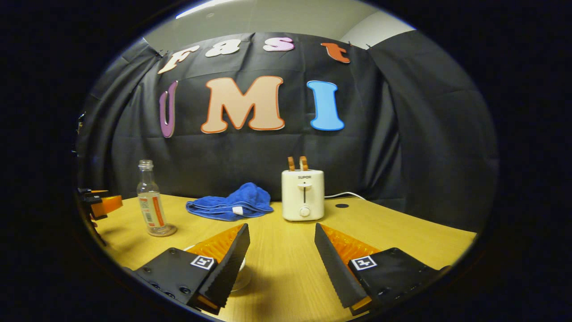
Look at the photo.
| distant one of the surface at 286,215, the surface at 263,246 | the surface at 286,215 |
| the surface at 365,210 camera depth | 17.9 in |
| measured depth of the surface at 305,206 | 16.2 in |
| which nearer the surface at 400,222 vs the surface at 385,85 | the surface at 400,222 |
